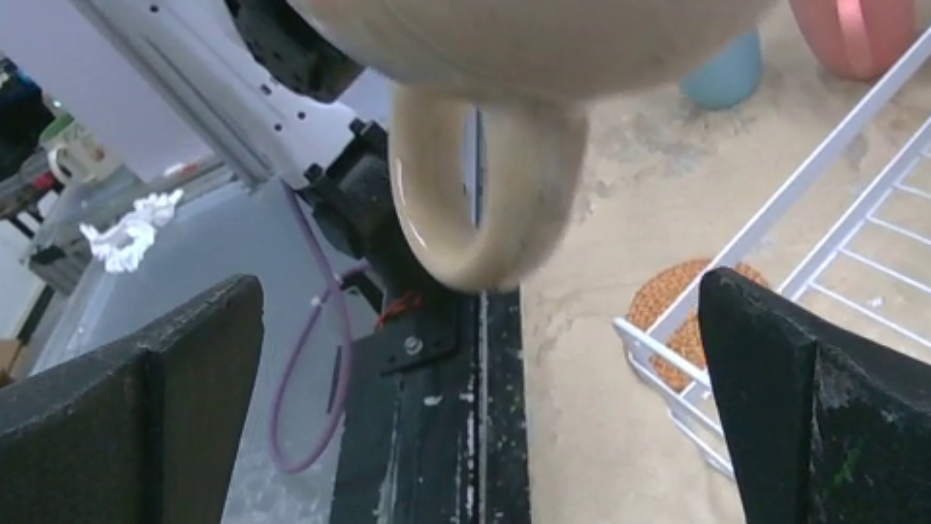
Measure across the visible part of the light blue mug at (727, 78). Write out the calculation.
Actual size: about 6.1 cm
Opposite edges: (696, 102), (761, 53)
Apparent size = sqrt((761 - 696)^2 + (102 - 53)^2) = 81 px
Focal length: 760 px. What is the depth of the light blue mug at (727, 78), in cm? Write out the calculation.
Depth = focal length * actual size / apparent size = 760 * 6.1 / 81 = 57.2 cm
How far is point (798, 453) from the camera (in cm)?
10.3
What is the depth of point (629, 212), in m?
0.585
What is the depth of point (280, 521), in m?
0.540
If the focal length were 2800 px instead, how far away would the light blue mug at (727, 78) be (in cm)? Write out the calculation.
Depth = focal length * actual size / apparent size = 2800 * 6.1 / 81 = 210.9 cm
